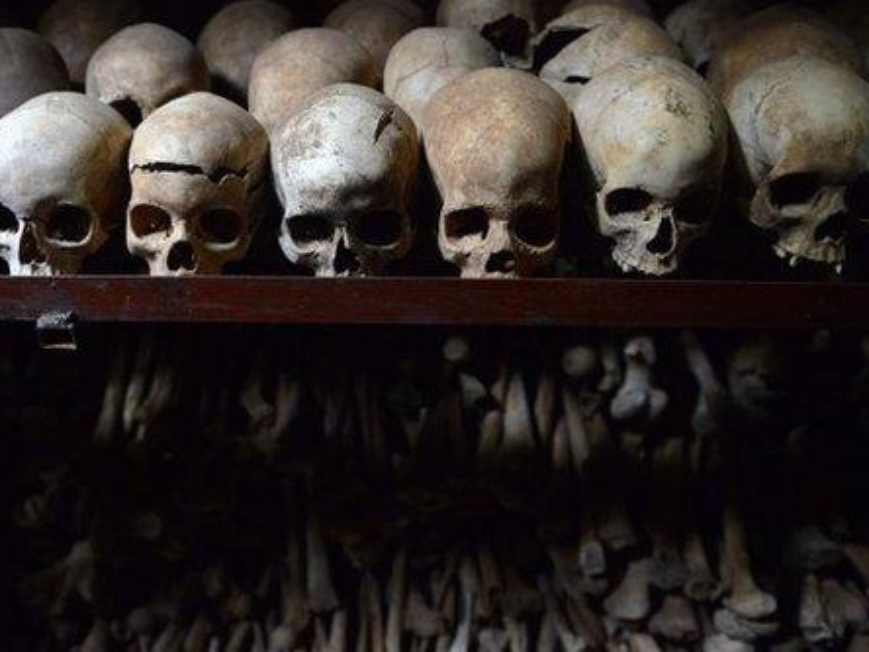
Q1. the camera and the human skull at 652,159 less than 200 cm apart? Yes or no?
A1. yes

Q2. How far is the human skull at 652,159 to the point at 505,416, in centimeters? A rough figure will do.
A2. 37 cm

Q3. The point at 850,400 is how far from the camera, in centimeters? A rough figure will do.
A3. 107 cm

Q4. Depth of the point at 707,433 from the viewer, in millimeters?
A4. 1048 mm

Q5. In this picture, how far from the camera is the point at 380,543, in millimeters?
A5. 1116 mm

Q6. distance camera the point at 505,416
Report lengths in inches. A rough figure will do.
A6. 43 in

